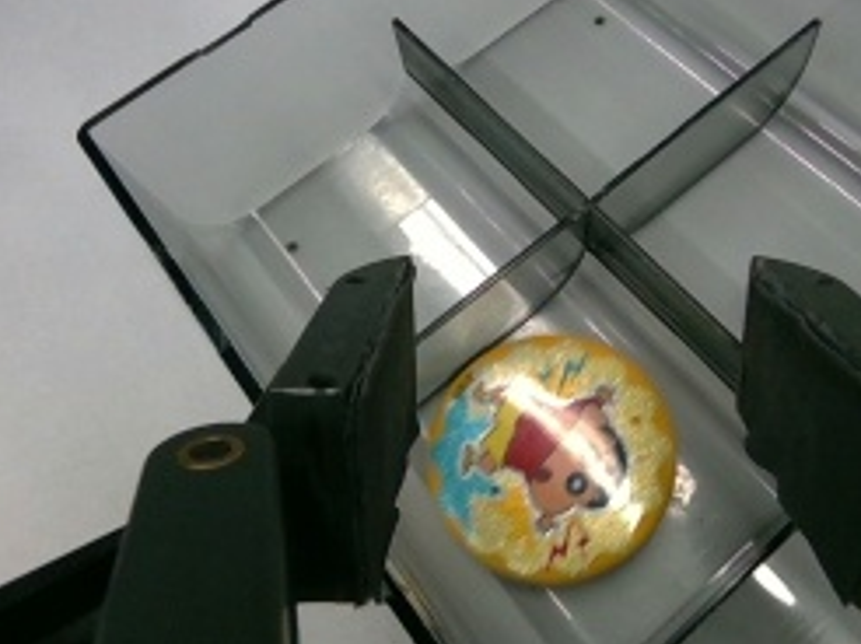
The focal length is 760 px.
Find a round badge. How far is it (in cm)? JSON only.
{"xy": [554, 428], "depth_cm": 12.0}
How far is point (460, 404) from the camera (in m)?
0.127
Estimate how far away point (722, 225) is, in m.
0.152
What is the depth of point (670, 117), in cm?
16.5
